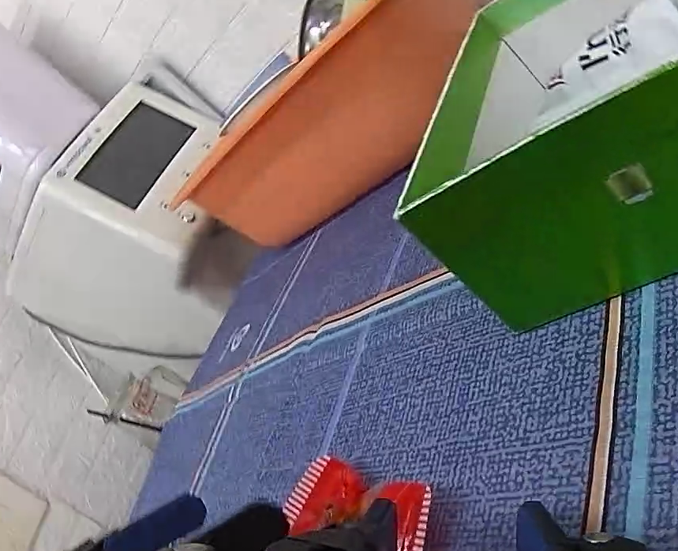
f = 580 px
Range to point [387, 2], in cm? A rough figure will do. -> 38 cm.
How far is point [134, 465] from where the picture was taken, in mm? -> It's about 1044 mm away.
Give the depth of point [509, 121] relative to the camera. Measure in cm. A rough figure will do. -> I'd estimate 29 cm.
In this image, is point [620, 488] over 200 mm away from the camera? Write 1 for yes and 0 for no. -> 0
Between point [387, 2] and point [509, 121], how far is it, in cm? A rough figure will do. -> Somewhere around 15 cm.
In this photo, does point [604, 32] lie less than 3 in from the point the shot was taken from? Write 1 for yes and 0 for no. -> 0
